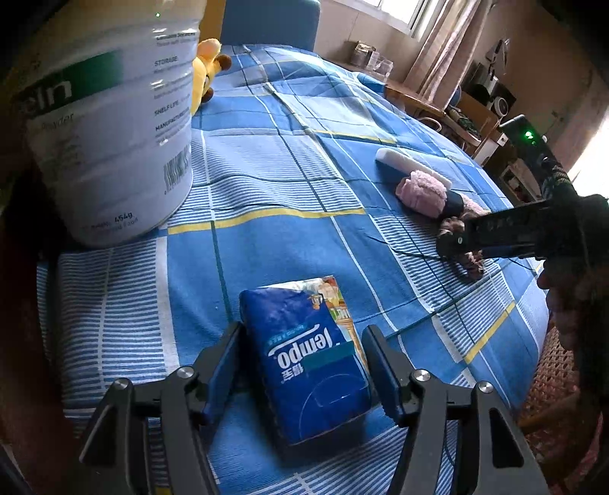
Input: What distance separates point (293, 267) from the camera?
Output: 15.0 centimetres
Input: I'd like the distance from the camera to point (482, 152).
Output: 148.0 centimetres
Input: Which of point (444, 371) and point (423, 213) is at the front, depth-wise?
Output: point (444, 371)
